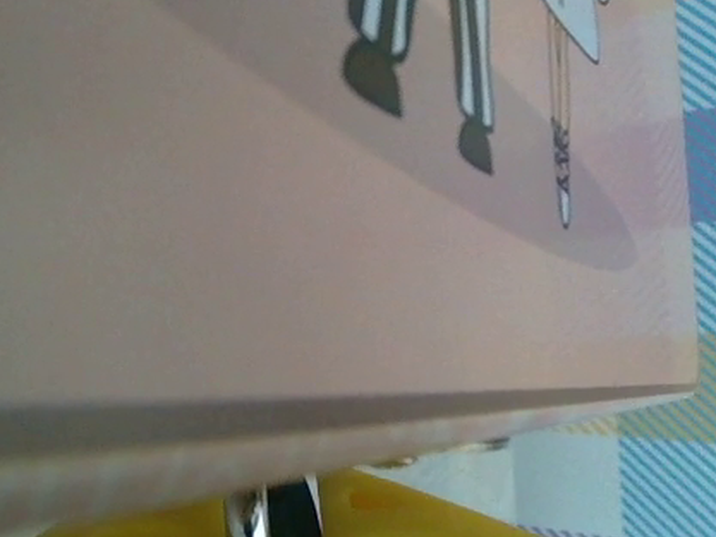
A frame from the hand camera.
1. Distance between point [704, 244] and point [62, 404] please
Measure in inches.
Just about 23.8 in.
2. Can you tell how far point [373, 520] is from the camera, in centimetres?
The depth is 7.4 cm.
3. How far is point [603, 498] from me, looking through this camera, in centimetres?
The depth is 61.3 cm.
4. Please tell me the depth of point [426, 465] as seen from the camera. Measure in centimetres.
Roughly 36.3 cm.
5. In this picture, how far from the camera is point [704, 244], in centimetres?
Depth: 56.5 cm.
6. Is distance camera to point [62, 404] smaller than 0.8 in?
No.
